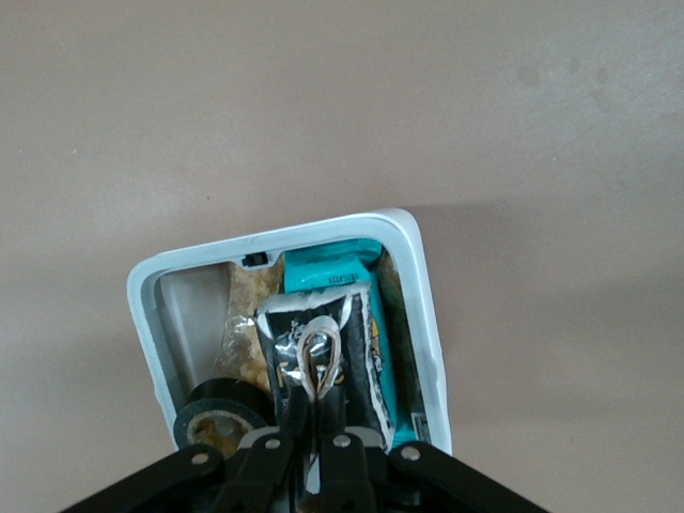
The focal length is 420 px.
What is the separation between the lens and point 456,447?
316 mm

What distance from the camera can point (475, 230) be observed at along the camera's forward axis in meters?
0.285

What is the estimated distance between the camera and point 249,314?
0.736 feet

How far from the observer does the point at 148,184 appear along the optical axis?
13.09 inches

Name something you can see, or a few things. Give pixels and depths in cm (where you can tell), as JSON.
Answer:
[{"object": "open bin", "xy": [426, 321], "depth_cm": 18.2}, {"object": "rubber band", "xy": [320, 358]}]

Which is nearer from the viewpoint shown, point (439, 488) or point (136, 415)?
point (439, 488)

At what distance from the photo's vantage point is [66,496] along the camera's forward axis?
41.5 centimetres

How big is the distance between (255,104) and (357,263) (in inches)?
6.66

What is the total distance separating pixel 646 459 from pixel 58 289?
49.4cm

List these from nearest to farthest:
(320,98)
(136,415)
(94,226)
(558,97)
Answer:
(558,97) < (320,98) < (94,226) < (136,415)

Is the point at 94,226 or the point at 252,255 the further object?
the point at 94,226

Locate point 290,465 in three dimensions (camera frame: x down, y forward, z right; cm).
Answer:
(5.5, 10.9, -1.5)

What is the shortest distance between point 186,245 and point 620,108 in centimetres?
31.9

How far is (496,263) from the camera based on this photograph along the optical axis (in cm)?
28.6

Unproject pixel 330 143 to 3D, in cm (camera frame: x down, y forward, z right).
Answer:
(-8.1, 29.4, -1.0)

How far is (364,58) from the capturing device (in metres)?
0.279

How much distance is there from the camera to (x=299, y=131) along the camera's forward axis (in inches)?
11.72

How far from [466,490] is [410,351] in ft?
0.369
